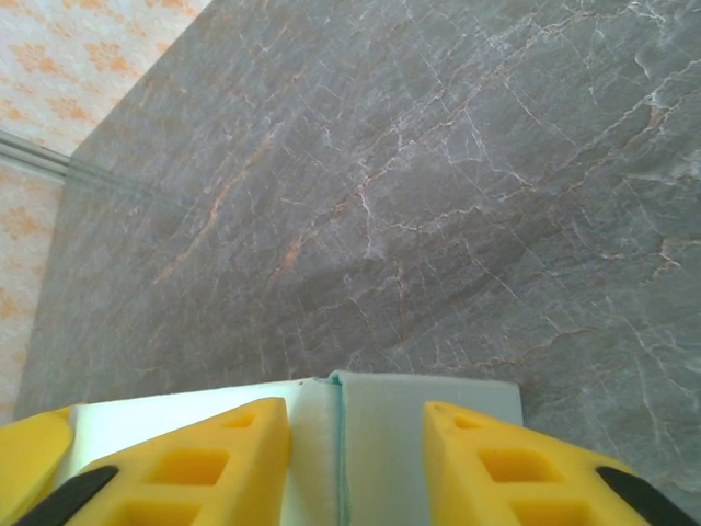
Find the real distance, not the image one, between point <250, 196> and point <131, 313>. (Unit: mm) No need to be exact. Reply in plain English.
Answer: ~185 millimetres
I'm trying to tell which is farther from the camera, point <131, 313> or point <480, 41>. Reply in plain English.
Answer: Point <131, 313> is deeper.
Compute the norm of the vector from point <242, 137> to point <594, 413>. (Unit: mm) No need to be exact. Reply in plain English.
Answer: Around 308 millimetres.
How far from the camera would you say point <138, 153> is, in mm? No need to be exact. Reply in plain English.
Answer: It's roughly 498 millimetres from the lens.
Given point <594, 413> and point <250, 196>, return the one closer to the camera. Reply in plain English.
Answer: Point <594, 413>.
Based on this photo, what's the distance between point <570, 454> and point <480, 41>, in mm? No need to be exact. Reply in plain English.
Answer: About 208 millimetres apart.
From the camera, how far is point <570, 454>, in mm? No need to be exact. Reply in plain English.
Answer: The depth is 68 millimetres.
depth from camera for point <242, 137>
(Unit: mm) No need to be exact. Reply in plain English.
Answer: Its depth is about 349 millimetres.
